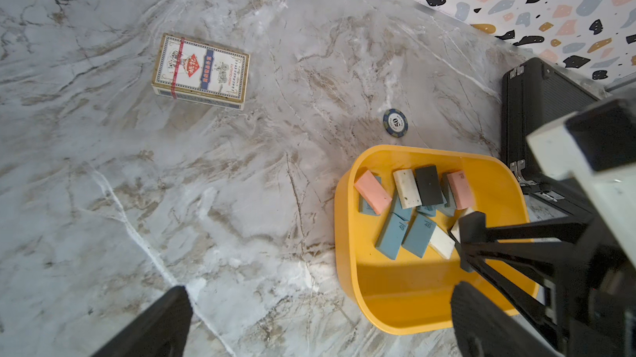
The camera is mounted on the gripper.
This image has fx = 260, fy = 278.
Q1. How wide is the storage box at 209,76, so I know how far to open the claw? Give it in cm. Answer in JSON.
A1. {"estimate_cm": 6.2}

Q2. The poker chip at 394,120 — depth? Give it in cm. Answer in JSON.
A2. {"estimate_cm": 37.1}

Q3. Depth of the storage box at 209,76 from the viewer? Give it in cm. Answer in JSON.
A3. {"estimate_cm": 27.8}

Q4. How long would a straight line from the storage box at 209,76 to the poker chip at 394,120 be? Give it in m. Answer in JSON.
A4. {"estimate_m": 0.242}

